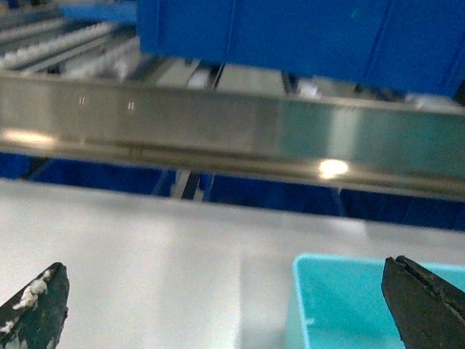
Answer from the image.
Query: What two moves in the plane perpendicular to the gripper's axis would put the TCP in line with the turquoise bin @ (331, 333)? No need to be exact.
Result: 5 in right, 9 in down
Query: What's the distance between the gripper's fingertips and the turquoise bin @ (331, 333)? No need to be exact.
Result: About 12 in
